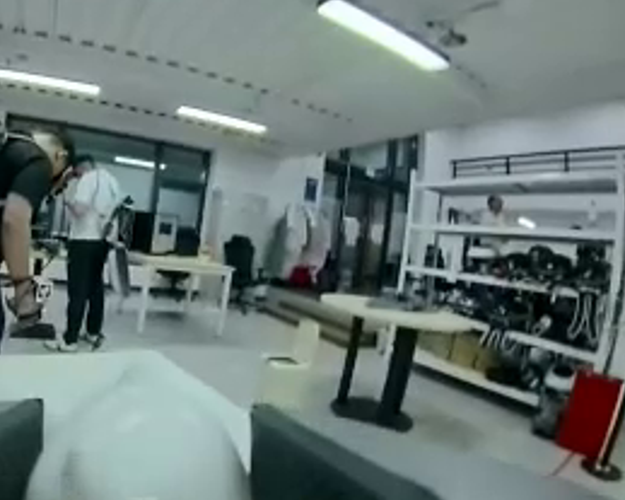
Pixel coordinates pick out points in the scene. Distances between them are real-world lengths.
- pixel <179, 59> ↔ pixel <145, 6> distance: 99 centimetres
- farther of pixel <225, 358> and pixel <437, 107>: pixel <437, 107>
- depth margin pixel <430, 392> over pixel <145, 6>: 93 centimetres
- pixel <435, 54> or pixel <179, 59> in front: pixel <435, 54>
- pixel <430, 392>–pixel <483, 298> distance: 95 centimetres
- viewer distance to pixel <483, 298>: 351 centimetres
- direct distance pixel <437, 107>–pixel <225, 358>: 368 centimetres
